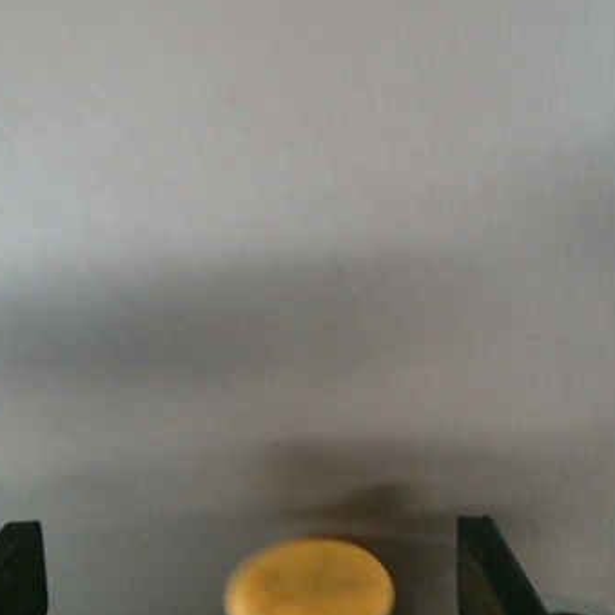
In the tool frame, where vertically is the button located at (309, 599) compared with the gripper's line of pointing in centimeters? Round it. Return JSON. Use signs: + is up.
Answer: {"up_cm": -2}
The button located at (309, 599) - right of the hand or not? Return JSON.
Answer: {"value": true}
